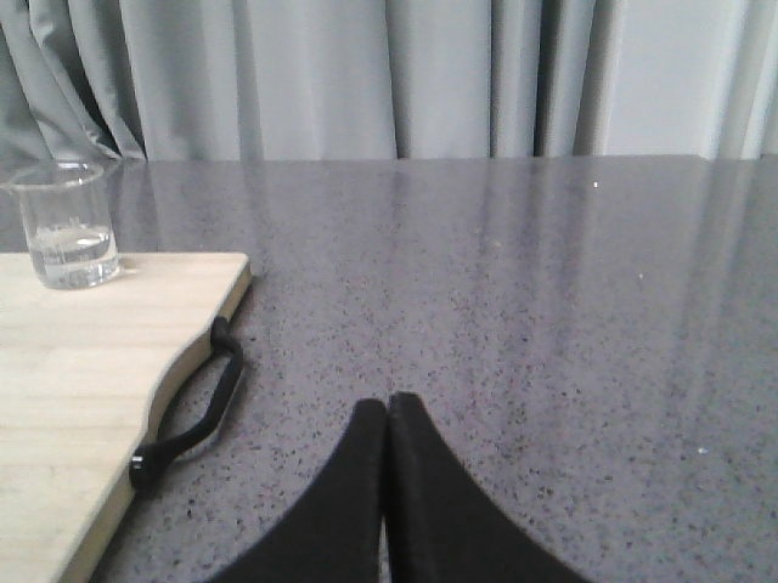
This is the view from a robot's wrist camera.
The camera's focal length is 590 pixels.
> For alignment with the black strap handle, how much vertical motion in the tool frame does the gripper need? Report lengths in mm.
Down: 69 millimetres
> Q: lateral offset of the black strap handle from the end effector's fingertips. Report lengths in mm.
Left: 88 millimetres
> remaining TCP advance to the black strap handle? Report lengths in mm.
86 millimetres
